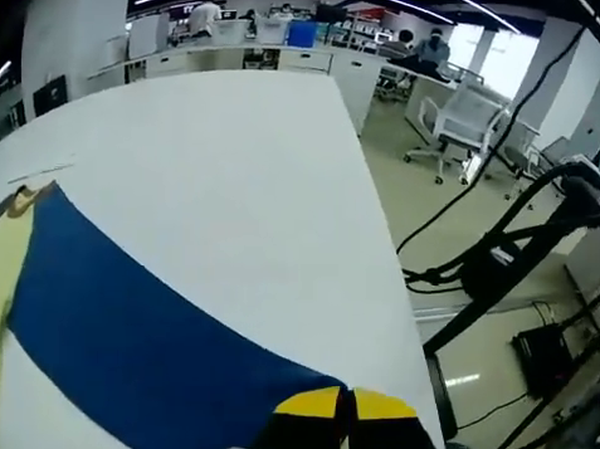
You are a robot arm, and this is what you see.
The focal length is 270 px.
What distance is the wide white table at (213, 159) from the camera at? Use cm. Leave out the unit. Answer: 29.7
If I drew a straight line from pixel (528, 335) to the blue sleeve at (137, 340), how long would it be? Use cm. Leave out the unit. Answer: 153.9
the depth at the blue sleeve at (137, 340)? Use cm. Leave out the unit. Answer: 13.5
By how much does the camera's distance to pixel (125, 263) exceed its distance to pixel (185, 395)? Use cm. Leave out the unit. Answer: 6.3
